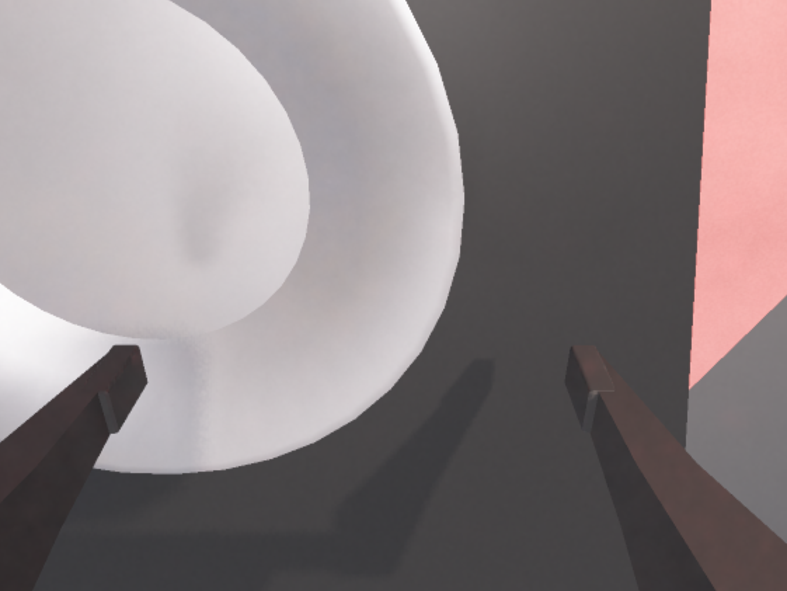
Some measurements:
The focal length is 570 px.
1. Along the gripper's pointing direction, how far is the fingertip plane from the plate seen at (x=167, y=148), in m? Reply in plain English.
Depth-wise, along the approach, the plate seen at (x=167, y=148) lies in front of the fingers by 0.027 m.
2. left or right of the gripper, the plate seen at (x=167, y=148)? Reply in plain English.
To bring the tool in line with the plate seen at (x=167, y=148), nudge it left.
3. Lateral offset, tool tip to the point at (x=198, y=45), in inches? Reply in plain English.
The off-center distance of the point at (x=198, y=45) from the gripper centerline is 1.3 in to the left.
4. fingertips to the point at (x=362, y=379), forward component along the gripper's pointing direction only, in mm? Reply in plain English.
The forward distance from the fingertips along the gripper's axis to the point at (x=362, y=379) is 14 mm.
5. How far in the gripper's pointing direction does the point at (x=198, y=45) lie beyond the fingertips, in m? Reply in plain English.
Depth-wise, along the approach, the point at (x=198, y=45) lies in front of the fingers by 0.025 m.
